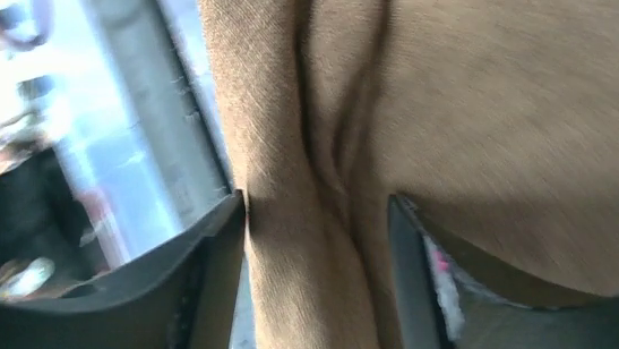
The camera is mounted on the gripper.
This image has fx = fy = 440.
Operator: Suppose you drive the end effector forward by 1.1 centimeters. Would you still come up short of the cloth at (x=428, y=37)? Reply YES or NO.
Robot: YES
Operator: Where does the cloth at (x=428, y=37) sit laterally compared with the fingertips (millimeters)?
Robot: About 32 millimeters to the right.
